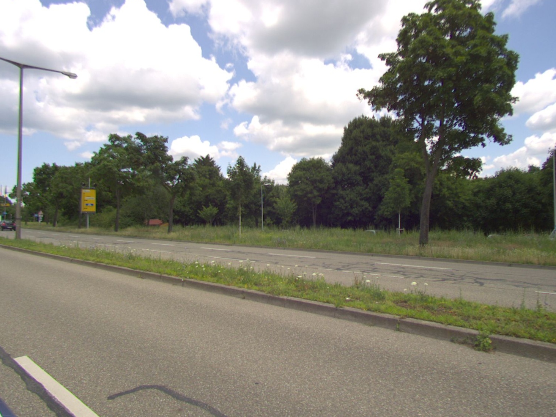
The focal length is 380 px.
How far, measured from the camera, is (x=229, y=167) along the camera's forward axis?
27.8 m

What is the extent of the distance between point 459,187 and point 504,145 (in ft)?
65.5

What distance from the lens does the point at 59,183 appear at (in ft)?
167

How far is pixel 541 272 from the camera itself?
1234cm

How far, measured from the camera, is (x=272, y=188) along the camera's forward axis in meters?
56.3

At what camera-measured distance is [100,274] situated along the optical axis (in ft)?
34.7

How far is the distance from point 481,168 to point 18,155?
24.4 metres

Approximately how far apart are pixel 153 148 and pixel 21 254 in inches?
765

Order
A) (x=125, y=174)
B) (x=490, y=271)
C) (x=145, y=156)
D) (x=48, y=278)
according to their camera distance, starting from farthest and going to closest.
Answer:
(x=125, y=174) > (x=145, y=156) > (x=490, y=271) > (x=48, y=278)

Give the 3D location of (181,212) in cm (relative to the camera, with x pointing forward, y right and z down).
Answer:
(7371, -1856, 79)

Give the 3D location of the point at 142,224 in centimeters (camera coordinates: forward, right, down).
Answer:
(6124, -2157, 257)

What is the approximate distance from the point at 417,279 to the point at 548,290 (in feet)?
9.56

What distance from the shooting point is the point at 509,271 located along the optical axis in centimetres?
1271

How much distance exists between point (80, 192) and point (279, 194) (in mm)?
26743

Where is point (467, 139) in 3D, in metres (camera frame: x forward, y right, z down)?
(17.06, 8.65, -3.07)

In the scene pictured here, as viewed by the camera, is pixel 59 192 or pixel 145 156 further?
pixel 59 192

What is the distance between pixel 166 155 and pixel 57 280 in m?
28.0

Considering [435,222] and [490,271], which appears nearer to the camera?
[490,271]

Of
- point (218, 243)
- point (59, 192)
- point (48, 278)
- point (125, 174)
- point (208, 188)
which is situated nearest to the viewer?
point (48, 278)

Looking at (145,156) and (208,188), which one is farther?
(208,188)

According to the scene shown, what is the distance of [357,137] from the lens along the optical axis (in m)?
46.1

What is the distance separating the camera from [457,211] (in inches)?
1502

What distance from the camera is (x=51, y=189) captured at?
5857 centimetres
